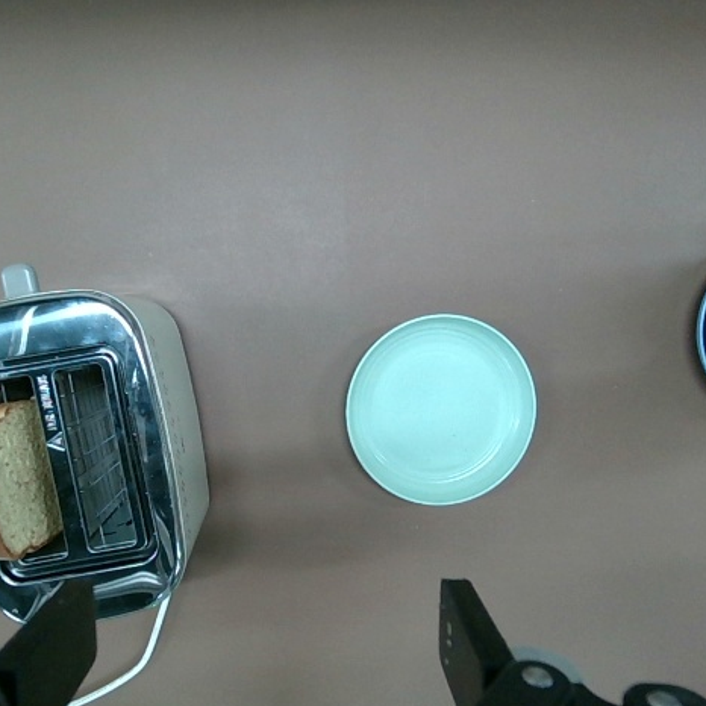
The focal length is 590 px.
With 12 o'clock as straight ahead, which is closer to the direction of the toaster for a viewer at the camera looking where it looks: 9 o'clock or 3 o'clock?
9 o'clock
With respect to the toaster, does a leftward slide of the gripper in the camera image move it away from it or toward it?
toward it
